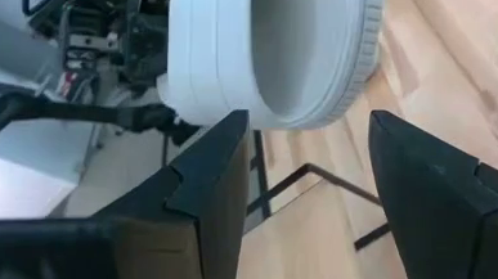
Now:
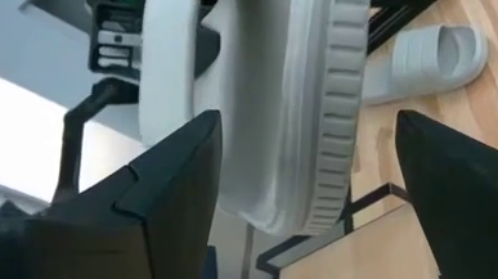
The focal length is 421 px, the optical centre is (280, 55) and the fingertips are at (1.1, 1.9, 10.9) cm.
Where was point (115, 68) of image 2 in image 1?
[79, 70]
